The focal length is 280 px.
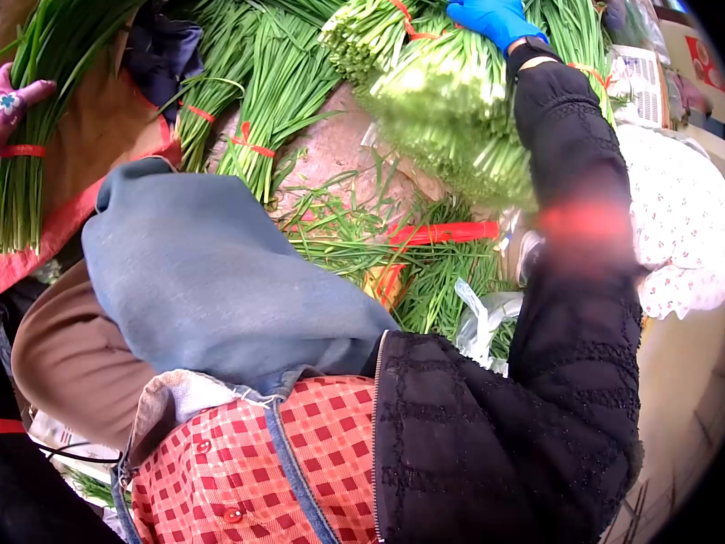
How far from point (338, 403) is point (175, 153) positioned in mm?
359

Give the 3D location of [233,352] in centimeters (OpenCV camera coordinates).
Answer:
(-9.0, 5.9, 17.7)

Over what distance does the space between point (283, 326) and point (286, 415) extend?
63mm

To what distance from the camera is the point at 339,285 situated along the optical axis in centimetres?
24.2

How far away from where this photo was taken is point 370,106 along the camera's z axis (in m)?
0.468

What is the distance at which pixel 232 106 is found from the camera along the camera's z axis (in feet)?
1.311

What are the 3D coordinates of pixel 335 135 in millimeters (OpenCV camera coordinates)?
(-50, -272, 506)

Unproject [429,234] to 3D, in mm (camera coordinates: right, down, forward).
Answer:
(164, -89, 659)

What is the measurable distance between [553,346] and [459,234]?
0.610m

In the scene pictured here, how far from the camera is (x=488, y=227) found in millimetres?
726

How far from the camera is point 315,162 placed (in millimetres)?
515

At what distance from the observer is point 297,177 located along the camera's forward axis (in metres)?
0.513

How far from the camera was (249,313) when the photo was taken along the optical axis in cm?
16.8

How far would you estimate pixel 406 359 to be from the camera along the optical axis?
17.4 centimetres

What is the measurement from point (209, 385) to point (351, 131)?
1.699 feet

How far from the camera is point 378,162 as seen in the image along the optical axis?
0.558 meters

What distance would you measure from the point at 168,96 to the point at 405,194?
0.527 meters
